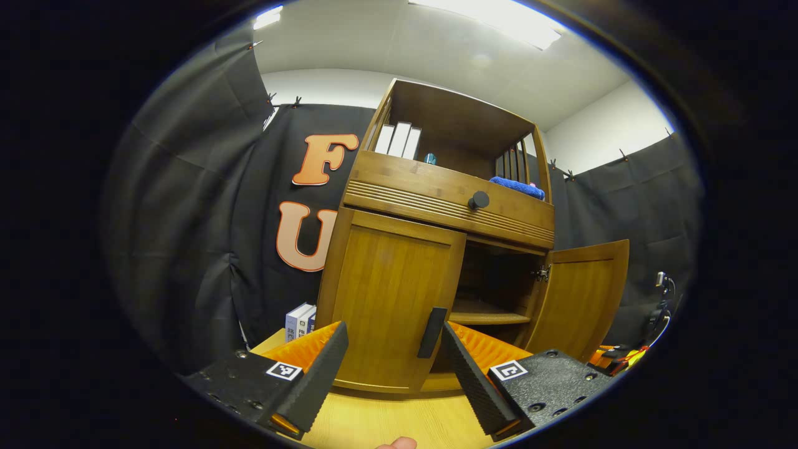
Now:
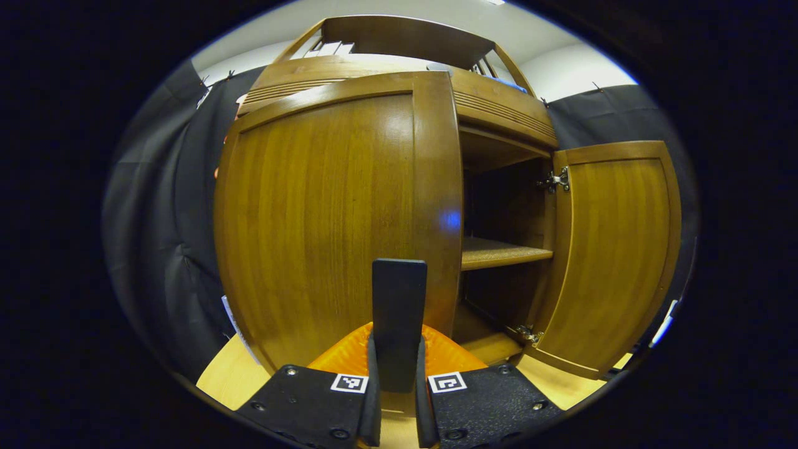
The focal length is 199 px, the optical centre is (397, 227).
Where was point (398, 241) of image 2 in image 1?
[441, 279]
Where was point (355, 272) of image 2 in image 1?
[421, 289]
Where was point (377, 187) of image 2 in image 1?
[437, 258]
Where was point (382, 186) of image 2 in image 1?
[439, 257]
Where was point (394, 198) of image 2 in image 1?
[443, 263]
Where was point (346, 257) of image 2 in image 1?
[419, 283]
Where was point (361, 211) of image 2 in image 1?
[429, 266]
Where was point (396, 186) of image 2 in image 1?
[444, 258]
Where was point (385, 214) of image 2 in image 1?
[438, 268]
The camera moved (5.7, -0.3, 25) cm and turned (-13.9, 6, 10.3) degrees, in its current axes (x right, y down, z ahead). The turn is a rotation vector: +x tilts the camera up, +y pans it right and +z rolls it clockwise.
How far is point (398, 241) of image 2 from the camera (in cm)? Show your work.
Same point in image 1: (441, 279)
Lens distortion: too large to triangulate
Depth by eye ≈ 15.6 cm
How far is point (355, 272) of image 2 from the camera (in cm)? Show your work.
Same point in image 1: (421, 289)
Lens distortion: too large to triangulate
Depth by eye ≈ 15.4 cm
